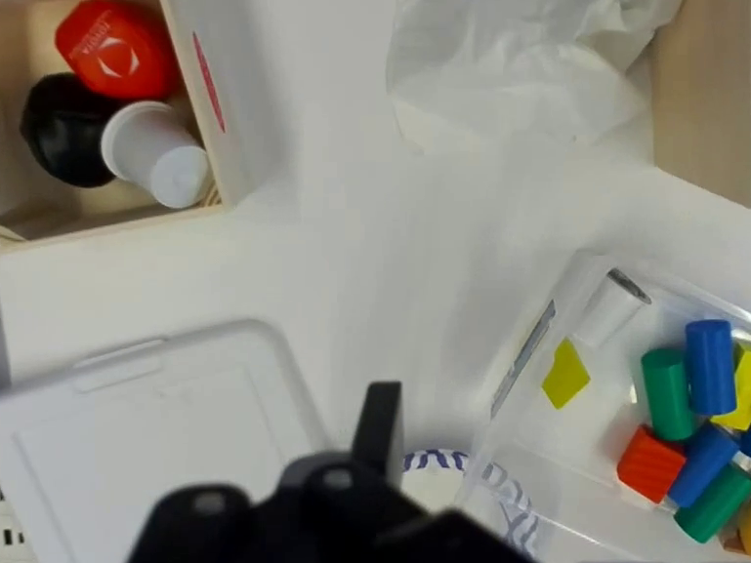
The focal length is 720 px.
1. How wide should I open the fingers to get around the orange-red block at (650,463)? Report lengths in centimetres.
4.1
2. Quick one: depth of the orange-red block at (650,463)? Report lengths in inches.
20.1
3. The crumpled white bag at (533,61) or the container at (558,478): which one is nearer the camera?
crumpled white bag
